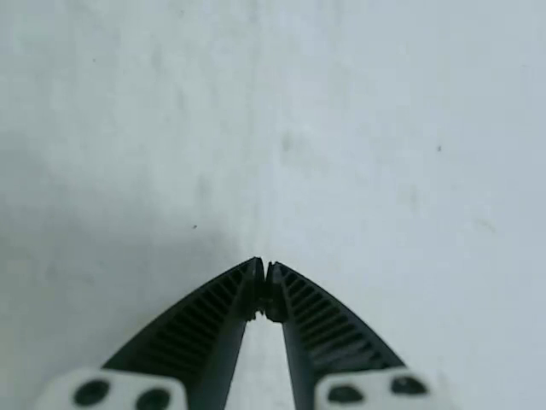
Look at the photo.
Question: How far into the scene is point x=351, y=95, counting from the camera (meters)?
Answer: About 0.164 m.

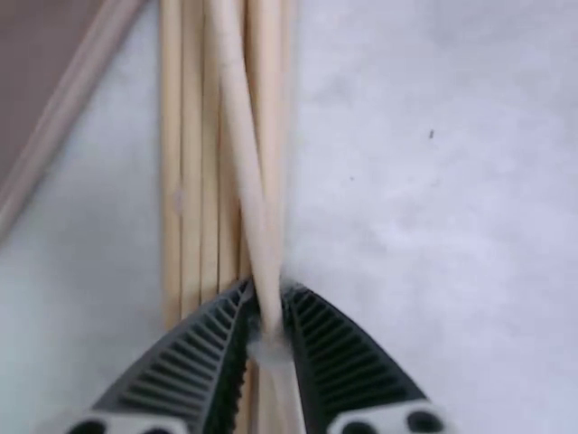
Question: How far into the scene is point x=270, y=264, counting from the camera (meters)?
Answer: About 0.116 m.

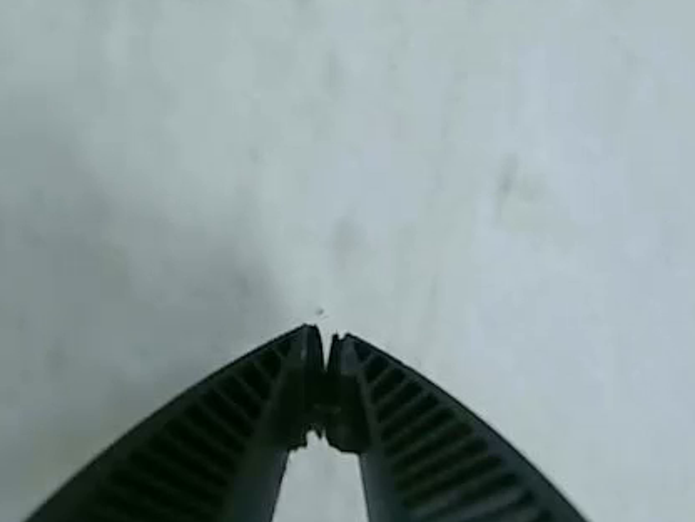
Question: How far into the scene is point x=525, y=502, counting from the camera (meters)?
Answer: About 0.089 m.

